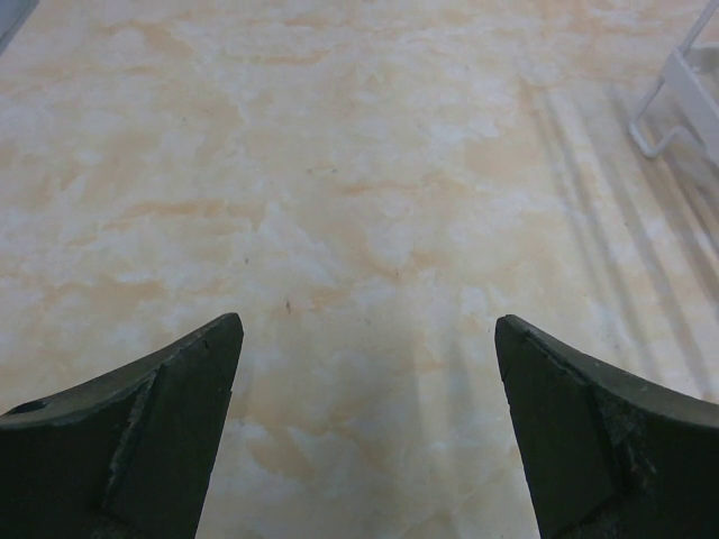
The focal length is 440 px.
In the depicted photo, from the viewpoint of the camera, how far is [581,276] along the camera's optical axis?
227 mm

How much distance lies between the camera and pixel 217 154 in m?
0.26

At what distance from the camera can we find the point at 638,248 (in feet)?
0.78

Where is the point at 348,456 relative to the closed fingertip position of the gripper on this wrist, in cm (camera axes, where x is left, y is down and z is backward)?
(0.7, 5.5, -2.5)

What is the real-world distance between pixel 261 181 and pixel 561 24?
29.4 centimetres

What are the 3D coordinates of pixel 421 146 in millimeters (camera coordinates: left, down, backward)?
(-35, -77, -273)

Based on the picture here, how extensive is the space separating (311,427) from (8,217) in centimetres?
19.6

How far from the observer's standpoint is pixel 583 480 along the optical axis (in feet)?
0.29

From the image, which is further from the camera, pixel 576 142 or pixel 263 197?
pixel 576 142

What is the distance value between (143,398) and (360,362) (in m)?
0.12

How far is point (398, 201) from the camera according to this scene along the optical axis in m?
0.25

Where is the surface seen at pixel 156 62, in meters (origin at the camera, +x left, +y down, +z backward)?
(0.147, -0.147, -0.306)

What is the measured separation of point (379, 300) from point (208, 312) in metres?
0.08

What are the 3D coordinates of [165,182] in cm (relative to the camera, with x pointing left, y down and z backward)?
(11.3, -5.0, -24.7)

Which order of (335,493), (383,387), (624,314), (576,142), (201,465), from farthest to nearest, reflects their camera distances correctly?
(576,142)
(624,314)
(383,387)
(335,493)
(201,465)

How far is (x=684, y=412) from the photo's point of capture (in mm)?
69

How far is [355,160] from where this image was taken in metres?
0.26

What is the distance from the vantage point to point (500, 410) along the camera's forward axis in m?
0.19

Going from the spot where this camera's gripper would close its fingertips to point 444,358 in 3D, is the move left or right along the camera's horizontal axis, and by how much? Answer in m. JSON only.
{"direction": "right", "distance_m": 0.035}

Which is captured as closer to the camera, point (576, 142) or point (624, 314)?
point (624, 314)

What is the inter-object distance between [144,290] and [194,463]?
0.12 m

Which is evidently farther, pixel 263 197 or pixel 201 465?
pixel 263 197

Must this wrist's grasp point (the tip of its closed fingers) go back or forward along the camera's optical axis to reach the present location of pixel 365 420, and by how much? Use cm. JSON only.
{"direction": "forward", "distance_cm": 3.3}

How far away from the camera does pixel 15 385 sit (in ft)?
0.60

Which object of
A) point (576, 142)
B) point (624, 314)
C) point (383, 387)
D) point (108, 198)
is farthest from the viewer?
point (576, 142)

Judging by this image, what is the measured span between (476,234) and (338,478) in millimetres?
141

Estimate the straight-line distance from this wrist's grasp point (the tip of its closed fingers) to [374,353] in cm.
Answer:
5.3
